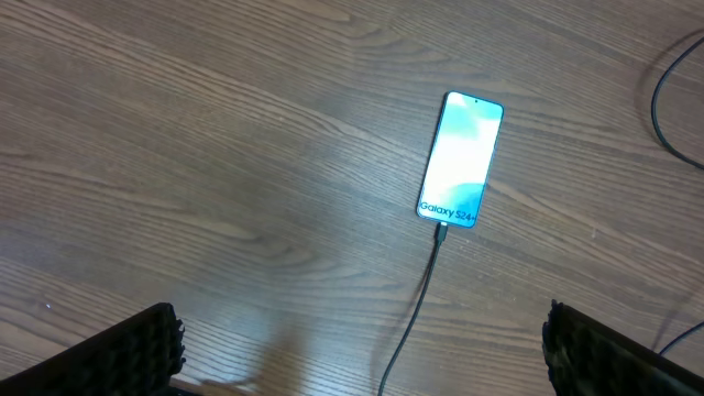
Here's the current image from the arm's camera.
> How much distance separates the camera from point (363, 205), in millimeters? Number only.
432
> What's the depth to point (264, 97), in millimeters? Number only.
417
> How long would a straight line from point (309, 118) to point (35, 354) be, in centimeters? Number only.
41.3
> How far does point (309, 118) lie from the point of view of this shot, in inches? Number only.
16.7
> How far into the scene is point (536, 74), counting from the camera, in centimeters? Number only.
44.7
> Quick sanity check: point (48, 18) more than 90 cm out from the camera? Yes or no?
No.
